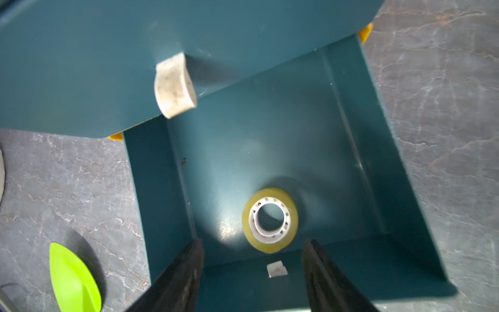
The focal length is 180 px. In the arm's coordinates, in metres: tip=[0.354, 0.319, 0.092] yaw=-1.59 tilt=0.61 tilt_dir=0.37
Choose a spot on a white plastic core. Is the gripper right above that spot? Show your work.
White plastic core: pixel (270, 234)
Going straight down, the gripper lands at: (271, 216)
Offset right in the image: about 0.000 m
Offset up in the image: about -0.014 m
Image right, in the arm's axes = (cos(yaw), sin(yaw)) = (cos(-1.59), sin(-1.59)) = (-0.019, -1.000)
Image up, in the arm's axes = (-sin(yaw), cos(yaw)) = (1.000, -0.019)
Move = offset right * image right + offset up * image up = 0.000 * (-0.019, -1.000) + (-0.014) * (1.000, -0.019) = (-0.014, 0.000) m
New position = tip + move = (0.354, 0.319) + (-0.014, 0.000) = (0.340, 0.319) m
Length of the move = sqrt((-0.014)^2 + 0.000^2) = 0.014 m
Lined up (within 0.02 m)? 0.014 < 0.02, so yes
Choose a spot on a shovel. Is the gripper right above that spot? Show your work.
Shovel: pixel (72, 278)
Going straight down, the gripper lands at: (271, 216)
Offset right in the image: about -0.256 m
Offset up in the image: about -0.089 m
Image right, in the arm's axes = (cos(yaw), sin(yaw)) = (cos(-1.59), sin(-1.59)) = (-0.019, -1.000)
Image up, in the arm's axes = (-sin(yaw), cos(yaw)) = (1.000, -0.019)
Move = offset right * image right + offset up * image up = -0.256 * (-0.019, -1.000) + (-0.089) * (1.000, -0.019) = (-0.084, 0.258) m
New position = tip + move = (0.354, 0.319) + (-0.084, 0.258) = (0.270, 0.577) m
Length of the move = sqrt((-0.084)^2 + 0.258^2) = 0.271 m
Lined up (within 0.02 m)? 0.271 >= 0.02, so no
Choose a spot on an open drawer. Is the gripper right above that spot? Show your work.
Open drawer: pixel (351, 161)
Going straight down, the gripper lands at: (271, 216)
Offset right in the image: about 0.071 m
Offset up in the image: about 0.048 m
Image right, in the arm's axes = (cos(yaw), sin(yaw)) = (cos(-1.59), sin(-1.59)) = (-0.019, -1.000)
Image up, in the arm's axes = (-sin(yaw), cos(yaw)) = (1.000, -0.019)
Move = offset right * image right + offset up * image up = 0.071 * (-0.019, -1.000) + 0.048 * (1.000, -0.019) = (0.047, -0.072) m
New position = tip + move = (0.354, 0.319) + (0.047, -0.072) = (0.401, 0.247) m
Length of the move = sqrt(0.047^2 + (-0.072)^2) = 0.086 m
Lined up (within 0.02 m)? 0.086 >= 0.02, so no
